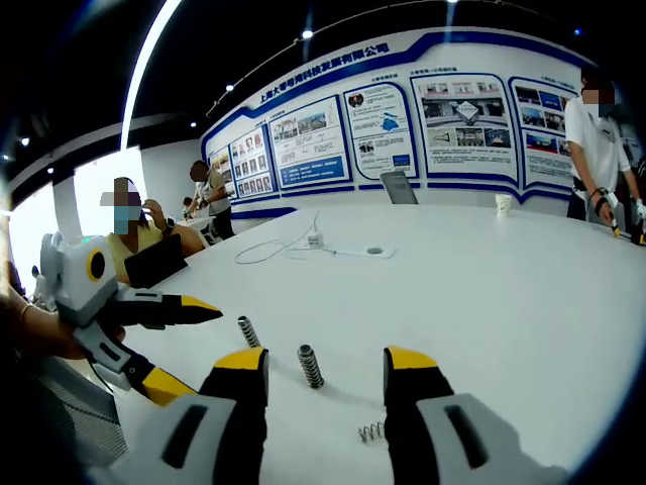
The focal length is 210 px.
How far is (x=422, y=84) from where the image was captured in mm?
1417

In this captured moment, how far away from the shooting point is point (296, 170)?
2703mm

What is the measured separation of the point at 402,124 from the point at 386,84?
19.15 inches

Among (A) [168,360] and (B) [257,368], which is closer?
(B) [257,368]

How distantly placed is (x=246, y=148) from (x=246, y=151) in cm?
5.3

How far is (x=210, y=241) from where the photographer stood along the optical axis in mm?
2248

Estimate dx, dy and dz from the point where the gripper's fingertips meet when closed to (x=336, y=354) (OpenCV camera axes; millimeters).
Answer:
(7, 61, 104)

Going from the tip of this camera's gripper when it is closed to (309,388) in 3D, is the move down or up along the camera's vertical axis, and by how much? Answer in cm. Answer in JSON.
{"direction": "down", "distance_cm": 8.3}

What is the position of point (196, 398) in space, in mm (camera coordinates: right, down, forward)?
(-45, 52, 49)

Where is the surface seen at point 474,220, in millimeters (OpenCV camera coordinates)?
(519, -102, 608)

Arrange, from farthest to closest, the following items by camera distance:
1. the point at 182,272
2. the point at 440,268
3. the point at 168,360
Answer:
1. the point at 182,272
2. the point at 440,268
3. the point at 168,360

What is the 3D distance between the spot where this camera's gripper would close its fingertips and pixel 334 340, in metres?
0.14

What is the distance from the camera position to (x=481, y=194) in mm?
1573

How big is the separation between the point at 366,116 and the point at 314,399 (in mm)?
2356

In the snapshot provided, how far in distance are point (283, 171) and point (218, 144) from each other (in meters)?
1.92

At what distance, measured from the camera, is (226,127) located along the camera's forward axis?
313.4cm

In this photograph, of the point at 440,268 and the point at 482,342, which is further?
the point at 440,268

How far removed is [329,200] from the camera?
2.62 metres

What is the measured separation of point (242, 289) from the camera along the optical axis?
422 mm

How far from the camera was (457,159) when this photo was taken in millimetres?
1581

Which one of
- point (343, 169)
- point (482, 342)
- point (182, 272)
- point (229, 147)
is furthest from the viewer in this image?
point (229, 147)

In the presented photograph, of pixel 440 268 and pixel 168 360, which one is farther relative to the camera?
pixel 440 268

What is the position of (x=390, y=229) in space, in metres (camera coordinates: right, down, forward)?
(0.197, -0.062, 0.639)

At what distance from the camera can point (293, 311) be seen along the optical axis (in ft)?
1.06

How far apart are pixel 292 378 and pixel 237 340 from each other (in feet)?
0.38

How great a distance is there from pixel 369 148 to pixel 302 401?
2.29 metres

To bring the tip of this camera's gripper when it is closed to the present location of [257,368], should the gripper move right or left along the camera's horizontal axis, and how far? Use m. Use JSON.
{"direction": "left", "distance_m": 0.034}
